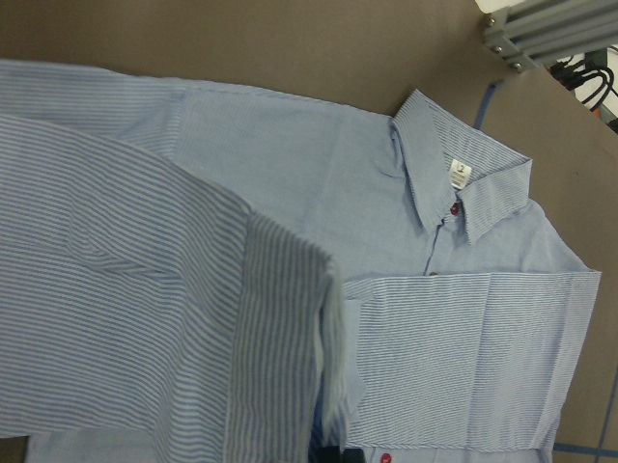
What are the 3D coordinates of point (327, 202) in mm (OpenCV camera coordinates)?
(15, -26, 358)

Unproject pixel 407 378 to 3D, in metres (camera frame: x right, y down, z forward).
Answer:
(0.090, 0.132, 0.411)

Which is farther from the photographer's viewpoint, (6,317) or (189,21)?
(189,21)

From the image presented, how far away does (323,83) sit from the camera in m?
0.352

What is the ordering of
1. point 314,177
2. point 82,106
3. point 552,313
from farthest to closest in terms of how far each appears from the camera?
1. point 552,313
2. point 314,177
3. point 82,106

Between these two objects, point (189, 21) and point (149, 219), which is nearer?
point (149, 219)

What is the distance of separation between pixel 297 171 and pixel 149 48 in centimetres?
13.0

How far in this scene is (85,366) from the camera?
25.9 centimetres

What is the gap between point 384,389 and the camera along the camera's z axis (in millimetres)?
397

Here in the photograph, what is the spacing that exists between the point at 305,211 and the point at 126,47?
0.164 m

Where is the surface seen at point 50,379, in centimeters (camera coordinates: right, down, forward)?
(-14.6, 8.2, 25.2)

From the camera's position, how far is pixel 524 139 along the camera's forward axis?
485mm

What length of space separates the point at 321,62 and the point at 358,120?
0.178 feet

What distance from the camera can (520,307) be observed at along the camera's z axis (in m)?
0.490

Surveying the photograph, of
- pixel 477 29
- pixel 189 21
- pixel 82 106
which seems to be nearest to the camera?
pixel 82 106

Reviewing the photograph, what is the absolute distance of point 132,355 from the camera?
0.863 feet

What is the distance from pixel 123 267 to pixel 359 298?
7.80 inches

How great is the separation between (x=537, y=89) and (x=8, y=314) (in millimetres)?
522

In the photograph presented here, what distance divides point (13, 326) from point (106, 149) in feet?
0.364

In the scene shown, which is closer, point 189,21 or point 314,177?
point 189,21

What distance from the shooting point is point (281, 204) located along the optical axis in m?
0.337

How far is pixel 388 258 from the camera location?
394 millimetres

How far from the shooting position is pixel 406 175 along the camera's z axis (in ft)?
1.295
